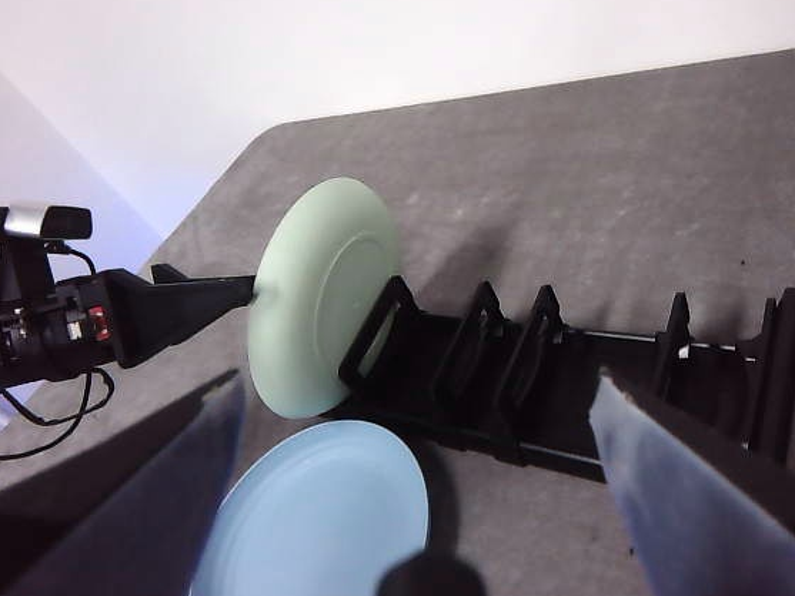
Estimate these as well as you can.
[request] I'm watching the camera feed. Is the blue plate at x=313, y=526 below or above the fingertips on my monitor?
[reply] below
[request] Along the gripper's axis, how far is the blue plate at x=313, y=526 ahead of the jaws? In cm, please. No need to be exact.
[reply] 28 cm
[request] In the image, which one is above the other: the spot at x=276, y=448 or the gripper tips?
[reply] the gripper tips
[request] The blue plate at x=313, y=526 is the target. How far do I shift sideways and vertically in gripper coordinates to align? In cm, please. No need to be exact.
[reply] 8 cm to the left; 30 cm down
